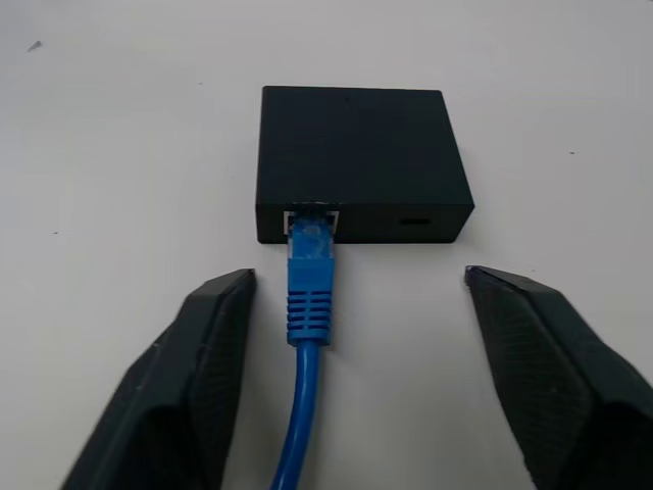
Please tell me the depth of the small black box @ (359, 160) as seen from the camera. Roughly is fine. 11 centimeters
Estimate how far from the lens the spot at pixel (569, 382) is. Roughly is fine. 6 centimeters
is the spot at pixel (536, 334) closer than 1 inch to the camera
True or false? false
